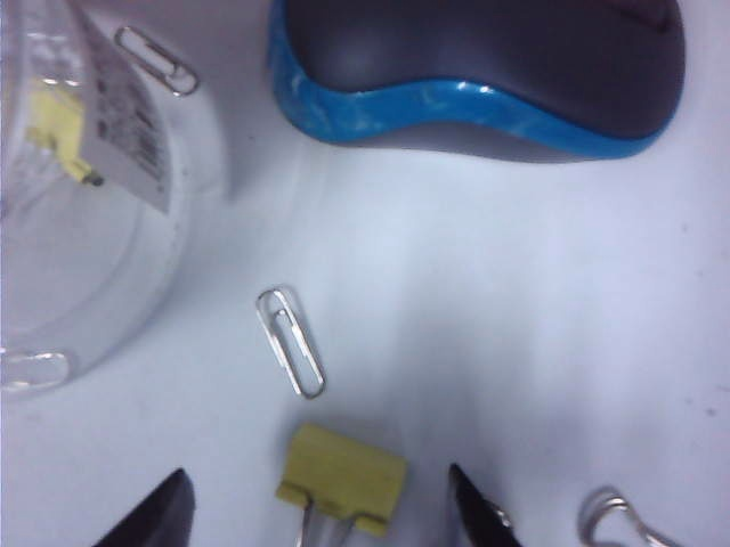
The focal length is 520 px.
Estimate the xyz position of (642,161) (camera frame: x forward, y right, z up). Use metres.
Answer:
(0.130, 0.068, 0.028)

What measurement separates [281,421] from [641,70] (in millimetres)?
111

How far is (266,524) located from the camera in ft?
0.390

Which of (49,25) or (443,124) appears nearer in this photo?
(49,25)

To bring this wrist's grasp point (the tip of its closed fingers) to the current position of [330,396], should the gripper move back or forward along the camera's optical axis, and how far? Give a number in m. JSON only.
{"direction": "forward", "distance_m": 0.027}

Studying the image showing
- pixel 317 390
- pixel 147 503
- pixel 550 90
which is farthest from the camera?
pixel 317 390

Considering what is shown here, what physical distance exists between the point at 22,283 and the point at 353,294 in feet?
0.269

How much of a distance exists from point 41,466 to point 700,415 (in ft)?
0.506

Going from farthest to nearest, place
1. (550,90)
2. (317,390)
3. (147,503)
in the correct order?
(317,390) → (550,90) → (147,503)

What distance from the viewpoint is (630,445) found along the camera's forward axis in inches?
4.68

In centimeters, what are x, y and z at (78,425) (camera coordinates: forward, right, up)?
(12.4, -7.0, -3.7)

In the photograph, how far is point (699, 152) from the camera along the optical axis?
130 mm

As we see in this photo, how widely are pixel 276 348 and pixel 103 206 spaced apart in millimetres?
57

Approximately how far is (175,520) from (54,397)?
0.059 meters

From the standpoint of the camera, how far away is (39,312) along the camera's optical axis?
12.7 cm

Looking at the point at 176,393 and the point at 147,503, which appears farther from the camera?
the point at 176,393

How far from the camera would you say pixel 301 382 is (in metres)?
0.124

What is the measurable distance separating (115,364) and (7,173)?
0.211 ft

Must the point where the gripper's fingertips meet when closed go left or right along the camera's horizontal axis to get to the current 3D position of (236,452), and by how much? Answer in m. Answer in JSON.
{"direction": "left", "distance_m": 0.023}

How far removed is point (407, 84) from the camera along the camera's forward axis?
103 mm

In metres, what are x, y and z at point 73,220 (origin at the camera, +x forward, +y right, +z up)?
(0.131, -0.075, 0.013)

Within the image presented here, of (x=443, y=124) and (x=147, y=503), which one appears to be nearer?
(x=147, y=503)

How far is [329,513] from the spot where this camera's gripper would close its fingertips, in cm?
2.4

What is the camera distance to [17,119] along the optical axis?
0.074 meters

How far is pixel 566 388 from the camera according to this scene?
0.122m

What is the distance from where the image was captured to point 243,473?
121 millimetres

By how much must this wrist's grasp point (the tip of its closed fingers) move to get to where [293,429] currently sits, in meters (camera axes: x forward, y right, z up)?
(0.026, -0.009, 0.000)
